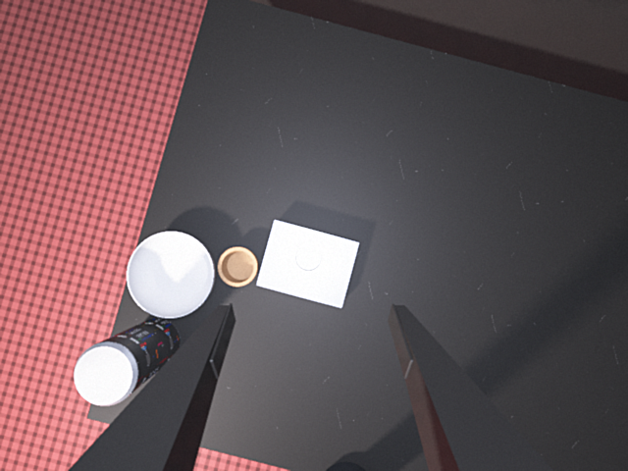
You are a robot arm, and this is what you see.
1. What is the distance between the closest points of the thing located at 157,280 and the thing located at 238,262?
about 5mm
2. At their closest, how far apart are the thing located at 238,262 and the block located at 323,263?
about 5mm
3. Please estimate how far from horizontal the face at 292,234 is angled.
about 0°
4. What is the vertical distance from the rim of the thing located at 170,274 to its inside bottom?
about 31mm
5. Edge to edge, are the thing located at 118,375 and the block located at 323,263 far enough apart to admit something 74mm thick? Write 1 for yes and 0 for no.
1
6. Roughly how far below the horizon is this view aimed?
about 88°
